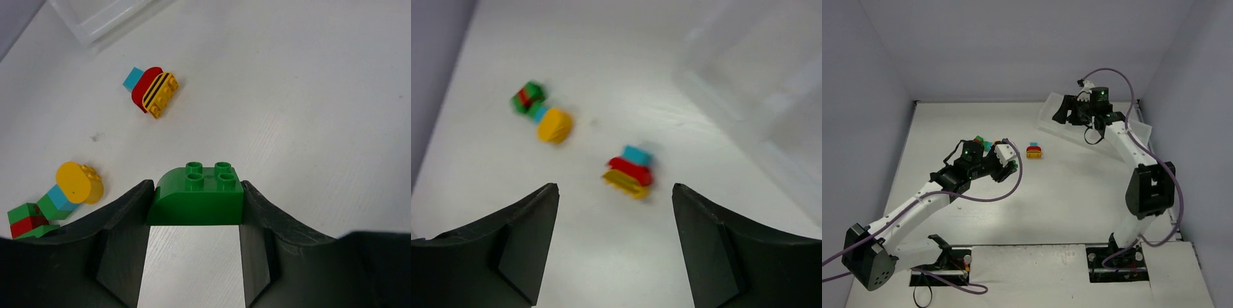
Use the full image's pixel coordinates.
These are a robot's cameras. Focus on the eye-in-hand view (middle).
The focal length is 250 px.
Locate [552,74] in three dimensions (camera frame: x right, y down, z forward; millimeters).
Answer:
(-118, -149, 478)

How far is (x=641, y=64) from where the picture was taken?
0.388 meters

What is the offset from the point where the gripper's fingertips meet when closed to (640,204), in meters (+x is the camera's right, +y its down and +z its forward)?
(0.037, 0.053, 0.210)

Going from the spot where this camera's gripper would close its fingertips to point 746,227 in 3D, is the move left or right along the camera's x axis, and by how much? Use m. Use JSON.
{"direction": "right", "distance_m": 0.042}

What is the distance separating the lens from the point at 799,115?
0.924 ft

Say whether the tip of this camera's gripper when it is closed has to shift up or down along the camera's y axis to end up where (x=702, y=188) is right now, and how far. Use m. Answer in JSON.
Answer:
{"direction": "down", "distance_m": 0.024}

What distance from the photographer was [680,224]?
0.131 metres

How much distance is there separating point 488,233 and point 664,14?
40.1 cm

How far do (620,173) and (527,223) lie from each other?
249mm

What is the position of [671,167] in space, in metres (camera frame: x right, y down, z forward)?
(0.077, 0.019, 0.345)

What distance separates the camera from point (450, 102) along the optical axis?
2.093ft

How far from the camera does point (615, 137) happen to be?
39.3cm

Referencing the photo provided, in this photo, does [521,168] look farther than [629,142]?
Yes

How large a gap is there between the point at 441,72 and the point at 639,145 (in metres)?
0.618

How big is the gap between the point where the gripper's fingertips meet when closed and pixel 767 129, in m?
0.183

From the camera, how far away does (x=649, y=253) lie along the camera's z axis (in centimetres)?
34.3

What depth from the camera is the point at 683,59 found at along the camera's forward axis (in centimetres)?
35.7

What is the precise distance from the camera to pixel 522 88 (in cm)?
46.3

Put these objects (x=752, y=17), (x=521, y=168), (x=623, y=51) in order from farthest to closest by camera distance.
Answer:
(x=521, y=168)
(x=623, y=51)
(x=752, y=17)

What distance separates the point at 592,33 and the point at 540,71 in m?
0.128

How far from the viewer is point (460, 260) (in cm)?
5.8

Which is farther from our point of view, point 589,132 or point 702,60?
point 589,132

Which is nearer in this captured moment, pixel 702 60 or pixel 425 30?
pixel 702 60

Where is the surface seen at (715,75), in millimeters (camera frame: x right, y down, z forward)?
(133, -101, 331)

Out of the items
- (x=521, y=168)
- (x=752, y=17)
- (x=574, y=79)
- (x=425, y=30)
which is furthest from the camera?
(x=425, y=30)

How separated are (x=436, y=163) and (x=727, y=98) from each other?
675 millimetres

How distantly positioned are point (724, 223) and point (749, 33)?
320 millimetres
